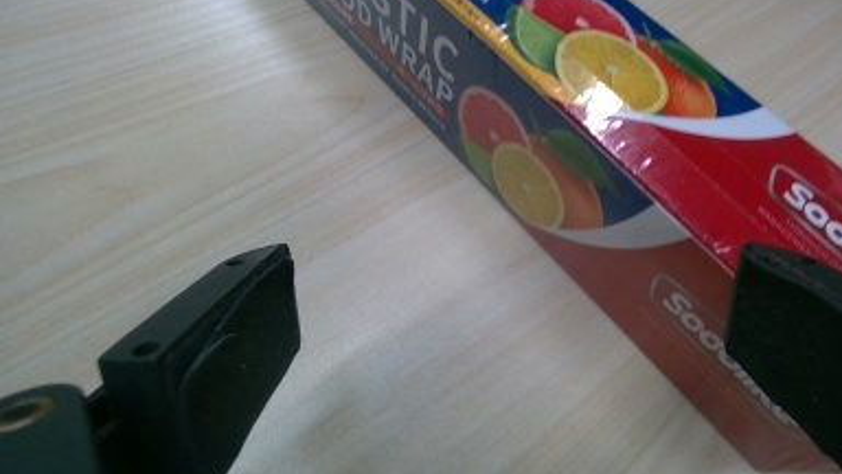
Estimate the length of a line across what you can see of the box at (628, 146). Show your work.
Real size: about 7.3 cm
Endpoints: (535, 240), (709, 66)
Size in the image = sqrt((709 - 535)^2 + (240 - 66)^2) = 246 px
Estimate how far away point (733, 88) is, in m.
0.133
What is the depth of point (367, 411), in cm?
13.3
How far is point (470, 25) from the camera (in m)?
0.133
